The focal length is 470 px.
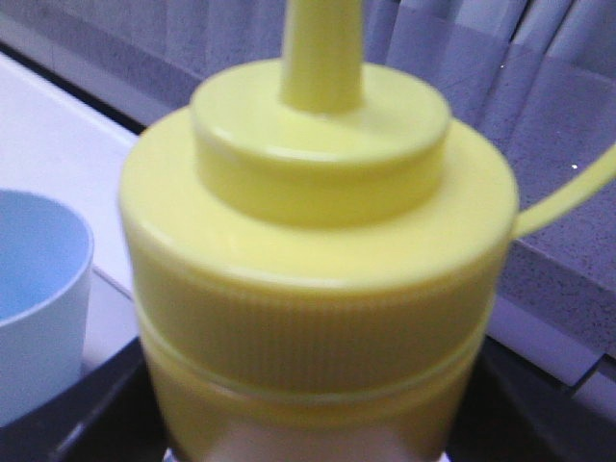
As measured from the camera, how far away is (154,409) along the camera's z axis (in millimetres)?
87

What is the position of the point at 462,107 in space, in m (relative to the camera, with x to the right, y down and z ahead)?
(0.158, -0.113, 0.477)

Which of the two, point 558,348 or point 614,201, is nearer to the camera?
point 558,348

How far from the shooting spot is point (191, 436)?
0.222ft

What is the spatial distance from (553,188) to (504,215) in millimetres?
345

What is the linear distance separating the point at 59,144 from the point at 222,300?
44.8cm

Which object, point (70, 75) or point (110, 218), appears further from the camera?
point (70, 75)

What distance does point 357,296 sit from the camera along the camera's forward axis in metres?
0.055

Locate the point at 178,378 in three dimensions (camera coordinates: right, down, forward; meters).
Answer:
(-0.019, 0.024, 0.072)

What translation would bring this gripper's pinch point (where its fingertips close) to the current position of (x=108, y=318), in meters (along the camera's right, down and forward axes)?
(-0.108, 0.020, 0.137)

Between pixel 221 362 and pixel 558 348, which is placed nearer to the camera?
pixel 221 362

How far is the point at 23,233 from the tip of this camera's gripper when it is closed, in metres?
0.147

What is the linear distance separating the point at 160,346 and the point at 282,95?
4.1 cm

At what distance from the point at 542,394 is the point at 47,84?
0.592 m

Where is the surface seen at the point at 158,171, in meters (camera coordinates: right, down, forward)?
(-0.021, -0.007, 0.069)

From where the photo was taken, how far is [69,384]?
0.660 ft

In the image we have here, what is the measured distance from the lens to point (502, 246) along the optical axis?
0.064 meters

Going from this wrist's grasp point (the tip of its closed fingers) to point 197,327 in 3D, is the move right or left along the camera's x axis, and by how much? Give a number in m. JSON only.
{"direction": "left", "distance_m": 0.017}

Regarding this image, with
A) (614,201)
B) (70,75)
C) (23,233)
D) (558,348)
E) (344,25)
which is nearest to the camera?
(344,25)

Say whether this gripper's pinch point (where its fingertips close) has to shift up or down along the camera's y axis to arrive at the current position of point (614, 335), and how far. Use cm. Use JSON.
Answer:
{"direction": "down", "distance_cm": 3.6}

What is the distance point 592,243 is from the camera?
31.1 centimetres

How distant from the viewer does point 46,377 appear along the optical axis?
0.590 ft

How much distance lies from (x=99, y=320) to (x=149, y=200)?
21.3cm

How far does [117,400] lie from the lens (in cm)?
7.6

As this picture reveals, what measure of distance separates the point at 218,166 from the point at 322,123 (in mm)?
15

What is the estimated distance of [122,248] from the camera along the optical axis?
1.148ft

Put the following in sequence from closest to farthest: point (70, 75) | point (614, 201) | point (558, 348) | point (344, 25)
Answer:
1. point (344, 25)
2. point (558, 348)
3. point (614, 201)
4. point (70, 75)
